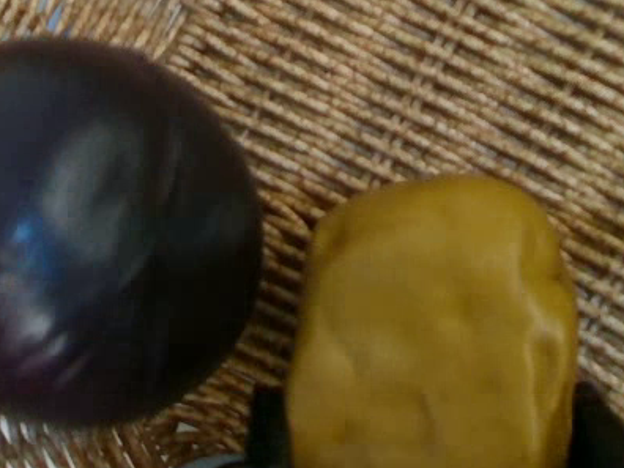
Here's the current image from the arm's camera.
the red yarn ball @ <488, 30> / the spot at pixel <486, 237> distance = not in view
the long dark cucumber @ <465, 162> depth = not in view
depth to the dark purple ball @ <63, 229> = 7 inches
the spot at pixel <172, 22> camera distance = 10 inches
